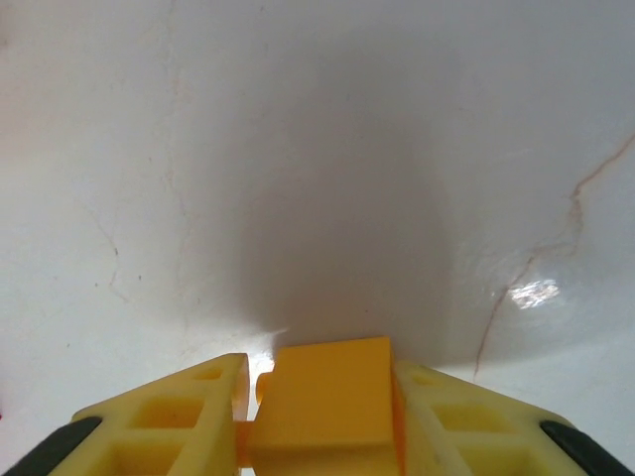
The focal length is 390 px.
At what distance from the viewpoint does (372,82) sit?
0.08m

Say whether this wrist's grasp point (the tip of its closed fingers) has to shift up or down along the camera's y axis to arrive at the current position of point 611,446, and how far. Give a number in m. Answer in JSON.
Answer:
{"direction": "down", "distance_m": 0.020}

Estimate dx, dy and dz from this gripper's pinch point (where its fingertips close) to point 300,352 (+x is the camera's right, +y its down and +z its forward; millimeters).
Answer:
(-5, -4, 5)

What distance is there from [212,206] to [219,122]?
0.065 ft

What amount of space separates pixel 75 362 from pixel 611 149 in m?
0.15

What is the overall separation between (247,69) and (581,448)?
8.8 centimetres

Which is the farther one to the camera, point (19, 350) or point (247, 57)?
point (19, 350)

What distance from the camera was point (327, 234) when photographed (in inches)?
3.59

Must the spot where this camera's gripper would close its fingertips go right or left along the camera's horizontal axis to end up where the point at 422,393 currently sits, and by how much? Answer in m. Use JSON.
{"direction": "right", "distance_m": 0.019}

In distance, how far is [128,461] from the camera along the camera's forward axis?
6.1cm

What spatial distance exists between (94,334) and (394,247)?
8.9 cm

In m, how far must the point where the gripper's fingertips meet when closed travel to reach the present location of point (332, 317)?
0.01

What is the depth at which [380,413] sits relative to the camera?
0.257ft

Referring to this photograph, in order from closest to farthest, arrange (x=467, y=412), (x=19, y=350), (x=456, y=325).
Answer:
(x=467, y=412) → (x=456, y=325) → (x=19, y=350)

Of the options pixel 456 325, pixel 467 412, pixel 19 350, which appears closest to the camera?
pixel 467 412

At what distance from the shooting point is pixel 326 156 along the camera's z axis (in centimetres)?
8.5

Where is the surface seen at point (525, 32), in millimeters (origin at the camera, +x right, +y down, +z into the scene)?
(39, -38, 72)

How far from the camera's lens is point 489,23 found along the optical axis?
0.07 metres

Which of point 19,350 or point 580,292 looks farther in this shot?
point 19,350

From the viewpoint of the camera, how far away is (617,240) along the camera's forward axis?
82 millimetres

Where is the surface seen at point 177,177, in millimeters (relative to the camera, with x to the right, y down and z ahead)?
(-33, -14, 92)

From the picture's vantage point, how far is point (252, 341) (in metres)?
0.10

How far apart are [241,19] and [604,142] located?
7.6 centimetres

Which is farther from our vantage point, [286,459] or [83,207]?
[83,207]

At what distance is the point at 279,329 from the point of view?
0.10 metres

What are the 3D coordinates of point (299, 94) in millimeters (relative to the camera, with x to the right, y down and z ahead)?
(-3, -30, 81)

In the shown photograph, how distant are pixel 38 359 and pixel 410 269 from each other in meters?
0.12
